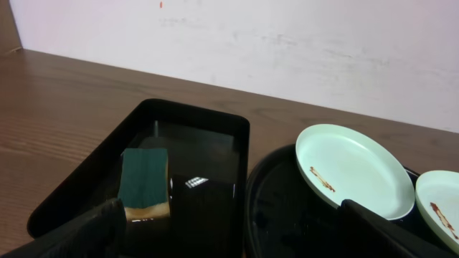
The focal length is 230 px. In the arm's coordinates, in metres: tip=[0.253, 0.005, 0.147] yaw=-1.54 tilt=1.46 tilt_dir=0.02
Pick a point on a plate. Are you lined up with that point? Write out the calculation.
Plate: pixel (351, 169)
Spot straight below the gripper: below the picture
Error right in the picture ≈ 0.225 m
Error up in the picture ≈ 0.223 m
Picture right, in the arm's axes = (cos(yaw), sin(yaw)) = (cos(-1.54), sin(-1.54)) = (0.031, -1.000)
Picture up, in the arm's axes = (-sin(yaw), cos(yaw)) = (1.000, 0.031)
Move = error right * picture right + error up * picture up = 0.225 * (0.031, -1.000) + 0.223 * (1.000, 0.031) = (0.230, -0.218) m
New position = tip + move = (0.253, 0.005) + (0.230, -0.218) = (0.483, -0.213) m
Distance to move = sqrt(0.230^2 + (-0.218)^2) = 0.317 m
Lined up (within 0.02 m)? 0.317 >= 0.02, so no
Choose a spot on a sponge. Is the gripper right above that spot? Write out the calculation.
Sponge: pixel (142, 193)
Spot straight below the gripper: below the picture
Error right in the picture ≈ -0.073 m
Error up in the picture ≈ 0.110 m
Picture right, in the arm's axes = (cos(yaw), sin(yaw)) = (cos(-1.54), sin(-1.54)) = (0.031, -1.000)
Picture up, in the arm's axes = (-sin(yaw), cos(yaw)) = (1.000, 0.031)
Move = error right * picture right + error up * picture up = -0.073 * (0.031, -1.000) + 0.110 * (1.000, 0.031) = (0.108, 0.076) m
New position = tip + move = (0.253, 0.005) + (0.108, 0.076) = (0.361, 0.081) m
Distance to move = sqrt(0.108^2 + 0.076^2) = 0.132 m
Lined up (within 0.02 m)? 0.132 >= 0.02, so no
